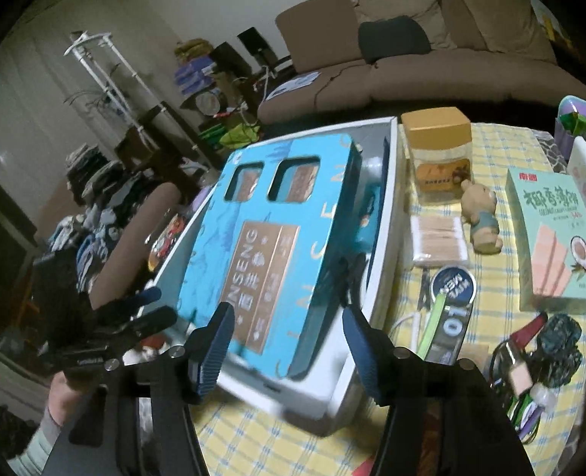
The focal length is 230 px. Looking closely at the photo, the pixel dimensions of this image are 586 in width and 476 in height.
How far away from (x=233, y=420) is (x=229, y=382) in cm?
13.7

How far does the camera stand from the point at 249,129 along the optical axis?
1.357 meters

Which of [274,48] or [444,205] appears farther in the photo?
[274,48]

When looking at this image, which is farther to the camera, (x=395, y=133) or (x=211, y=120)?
(x=211, y=120)

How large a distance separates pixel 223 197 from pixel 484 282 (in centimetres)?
38.6

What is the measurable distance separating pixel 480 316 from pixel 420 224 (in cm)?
14.0

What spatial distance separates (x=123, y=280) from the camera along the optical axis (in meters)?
0.785

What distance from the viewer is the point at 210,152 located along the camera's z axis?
148.8 cm

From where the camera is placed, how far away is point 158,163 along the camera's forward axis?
0.951m

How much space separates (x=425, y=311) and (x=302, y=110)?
3.384 feet

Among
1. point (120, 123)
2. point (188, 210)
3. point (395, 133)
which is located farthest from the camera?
point (120, 123)

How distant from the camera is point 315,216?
0.832 feet

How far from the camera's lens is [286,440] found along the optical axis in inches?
7.66

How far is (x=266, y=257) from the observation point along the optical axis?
26.7cm

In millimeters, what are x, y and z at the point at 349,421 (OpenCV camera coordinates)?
(58, 182, 174)

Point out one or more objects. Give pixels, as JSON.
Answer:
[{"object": "tabletop", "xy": [495, 149]}]

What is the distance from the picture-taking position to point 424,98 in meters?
0.686

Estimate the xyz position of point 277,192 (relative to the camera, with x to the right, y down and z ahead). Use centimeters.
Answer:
(-2.0, -6.1, 31.0)
